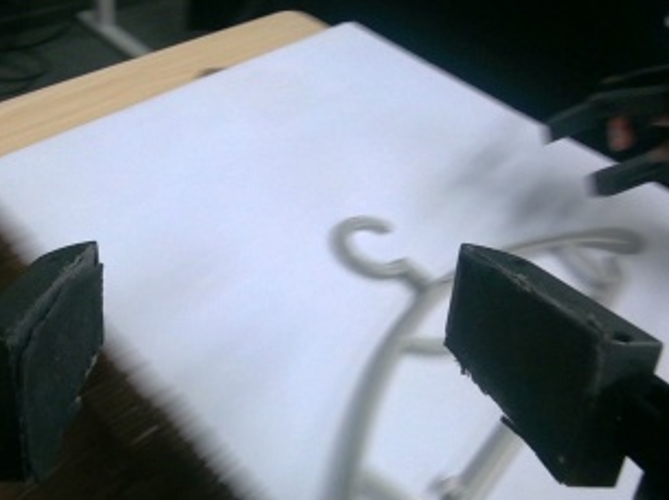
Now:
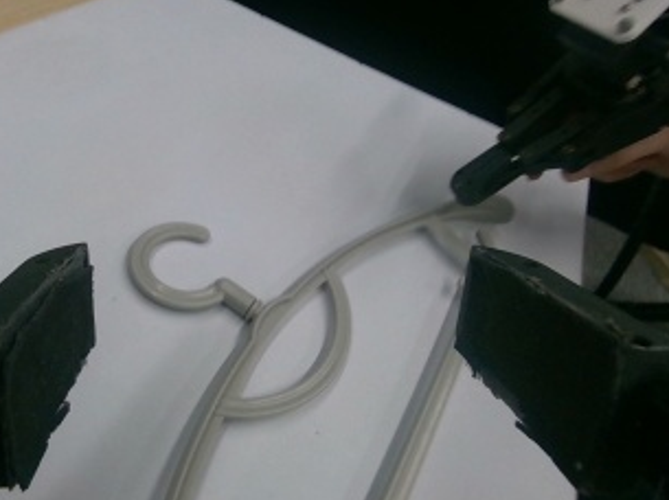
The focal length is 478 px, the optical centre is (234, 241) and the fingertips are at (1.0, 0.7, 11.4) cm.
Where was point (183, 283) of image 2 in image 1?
[375, 258]
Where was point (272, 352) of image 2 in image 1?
[439, 310]
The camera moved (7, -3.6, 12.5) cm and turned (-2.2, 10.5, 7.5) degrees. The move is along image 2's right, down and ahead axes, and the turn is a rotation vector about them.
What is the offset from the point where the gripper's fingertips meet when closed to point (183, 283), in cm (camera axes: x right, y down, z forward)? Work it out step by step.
Same point in image 1: (375, 258)
Lens distortion: small
Corrected for the turn = (375, 258) rotated by (2.2, -10.5, -7.5) degrees = (284, 227)
Disparity in x = 284 - 183 = 101 px
Pixels from centre = 284 - 234 = 50 px
Depth = (focal length * move right - pixels from centre * move ahead) / disparity = (478 * 7 - 50 * 12.5) / 101 = (3346 - 625) / 101 = 2721 / 101 = 26.9 cm
Right of the camera = (x - centre x) * depth / focal length = (183 - 234) * 26.9 / 478 = -2.9 cm
Down from the camera = (y - centre y) * depth / focal length = (283 - 241) * 26.9 / 478 = 2.4 cm
Offset = (right, down, depth) - fingertips = (-2.9, 2.4, 26.9) - (1.0, 0.7, 11.4) = (-3.9, 1.7, 15.5) cm
If I closed now, would that point be between the fingertips? no
